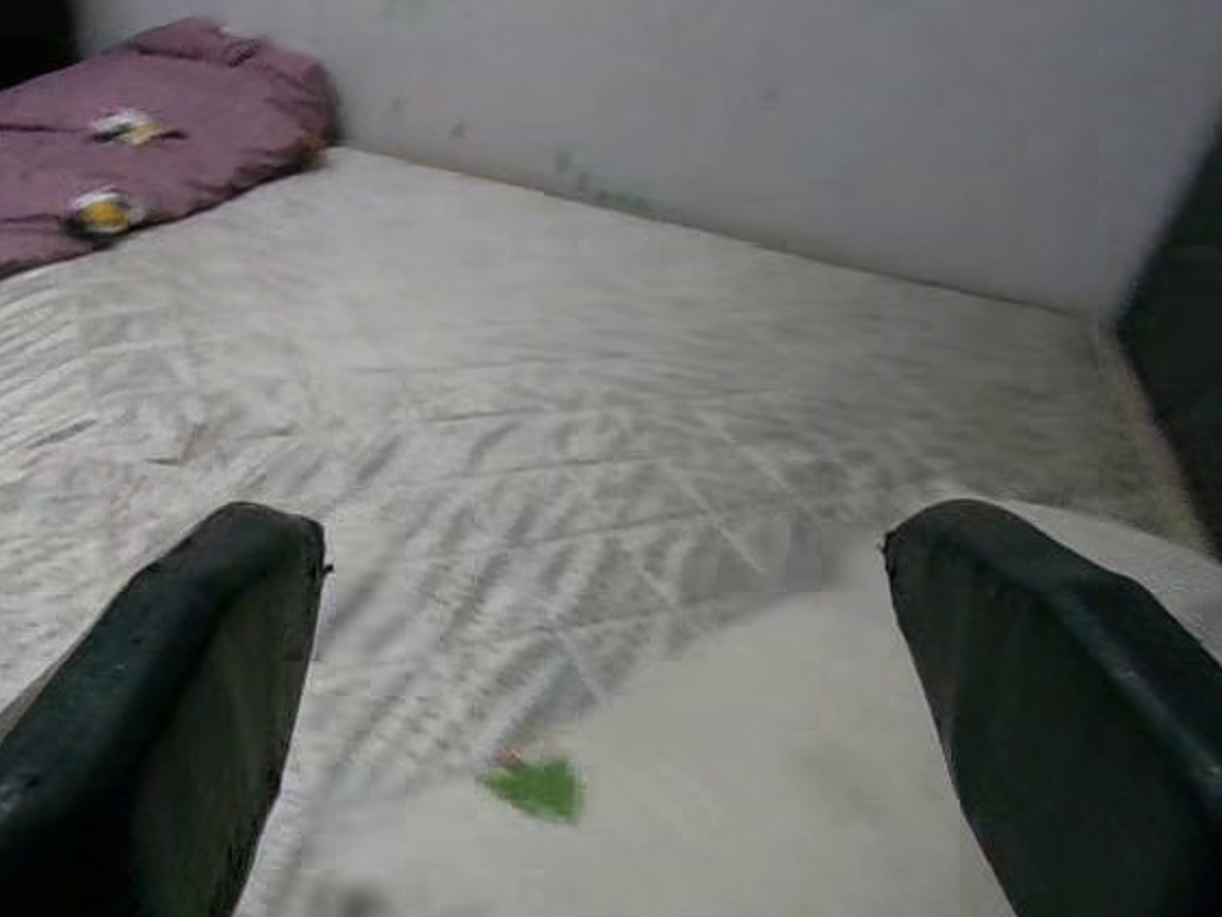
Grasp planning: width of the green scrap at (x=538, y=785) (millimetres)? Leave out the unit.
38
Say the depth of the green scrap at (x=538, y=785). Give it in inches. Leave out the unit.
14.6
